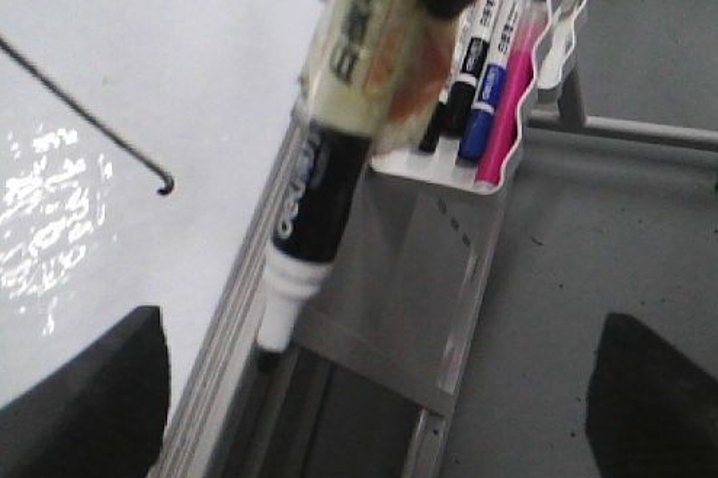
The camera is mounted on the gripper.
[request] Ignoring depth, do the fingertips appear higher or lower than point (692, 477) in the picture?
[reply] higher
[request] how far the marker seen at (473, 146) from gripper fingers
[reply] 322 mm
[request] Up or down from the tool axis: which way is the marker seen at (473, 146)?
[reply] down
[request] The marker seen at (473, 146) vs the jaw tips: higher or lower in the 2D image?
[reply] higher
